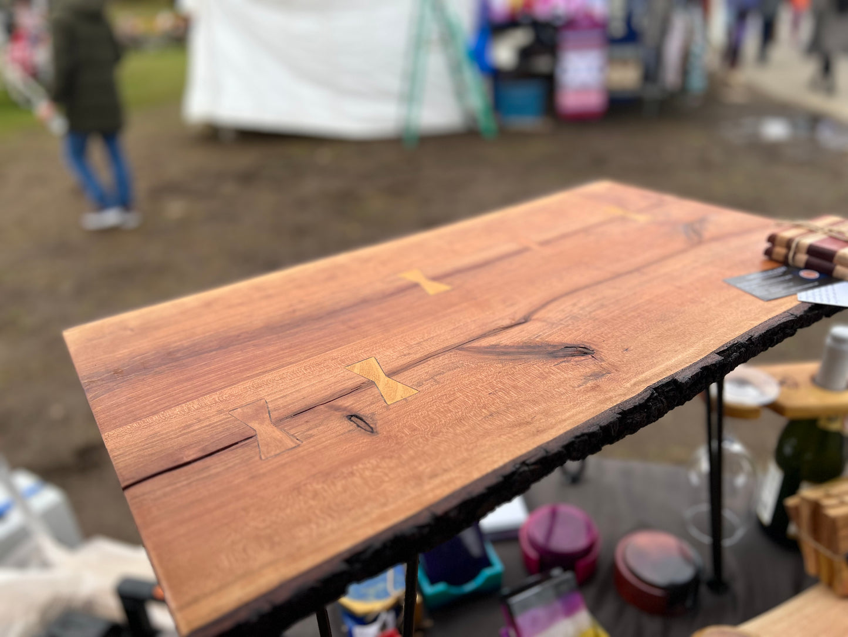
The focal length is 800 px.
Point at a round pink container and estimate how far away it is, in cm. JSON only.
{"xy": [560, 540], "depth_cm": 106.1}
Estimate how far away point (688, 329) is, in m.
0.807
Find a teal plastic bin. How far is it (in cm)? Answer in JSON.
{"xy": [467, 589], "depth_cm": 101.0}
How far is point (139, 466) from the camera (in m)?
0.682
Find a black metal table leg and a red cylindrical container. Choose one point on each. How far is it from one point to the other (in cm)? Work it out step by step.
Black metal table leg: pixel (716, 482), depth: about 98.7 cm
Red cylindrical container: pixel (657, 572), depth: about 102.2 cm
Offset across the image: about 13.7 cm
Depth offset = 102.2 - 98.7 = 3.5 cm
Total distance = sqrt(offset across the image^2 + depth offset^2) = sqrt(13.7^2 + 3.5^2) = 14.1 cm
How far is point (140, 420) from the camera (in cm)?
73.1
